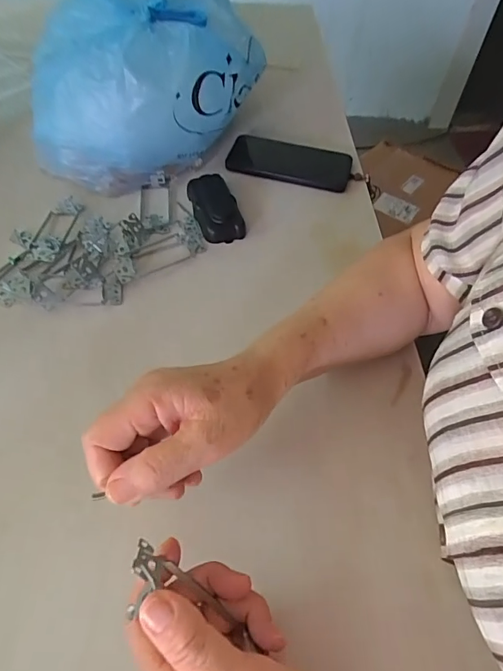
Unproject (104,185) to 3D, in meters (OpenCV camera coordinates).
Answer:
(-0.185, -0.190, 0.554)

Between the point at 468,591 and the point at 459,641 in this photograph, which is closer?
the point at 468,591

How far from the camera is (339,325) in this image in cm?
35.2

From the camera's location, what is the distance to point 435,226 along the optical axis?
0.348m

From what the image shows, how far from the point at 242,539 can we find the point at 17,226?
458mm

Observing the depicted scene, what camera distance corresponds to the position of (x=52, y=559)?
335mm

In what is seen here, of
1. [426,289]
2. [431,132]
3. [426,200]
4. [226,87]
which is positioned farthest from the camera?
[431,132]

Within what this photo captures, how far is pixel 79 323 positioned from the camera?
445 mm

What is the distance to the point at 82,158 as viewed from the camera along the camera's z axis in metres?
0.533

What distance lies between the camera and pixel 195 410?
0.889ft

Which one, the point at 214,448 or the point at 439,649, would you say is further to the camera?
the point at 439,649

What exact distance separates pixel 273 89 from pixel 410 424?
0.682 meters

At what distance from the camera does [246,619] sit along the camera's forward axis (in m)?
0.269

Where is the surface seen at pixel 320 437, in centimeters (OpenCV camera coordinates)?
(5.9, 8.7, 37.4)

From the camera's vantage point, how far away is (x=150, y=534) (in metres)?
0.343

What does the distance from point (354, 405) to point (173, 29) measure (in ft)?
1.516

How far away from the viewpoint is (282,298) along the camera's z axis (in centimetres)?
49.2

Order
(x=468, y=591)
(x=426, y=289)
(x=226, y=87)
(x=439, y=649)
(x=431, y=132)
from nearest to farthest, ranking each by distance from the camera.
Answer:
1. (x=468, y=591)
2. (x=439, y=649)
3. (x=426, y=289)
4. (x=226, y=87)
5. (x=431, y=132)

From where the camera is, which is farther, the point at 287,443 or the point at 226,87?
the point at 226,87

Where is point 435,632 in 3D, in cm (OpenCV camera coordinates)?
(12.9, 20.9, 30.8)

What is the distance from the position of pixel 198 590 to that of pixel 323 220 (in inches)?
17.00

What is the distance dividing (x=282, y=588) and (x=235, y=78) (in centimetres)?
53.5

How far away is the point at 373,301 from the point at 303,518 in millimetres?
188
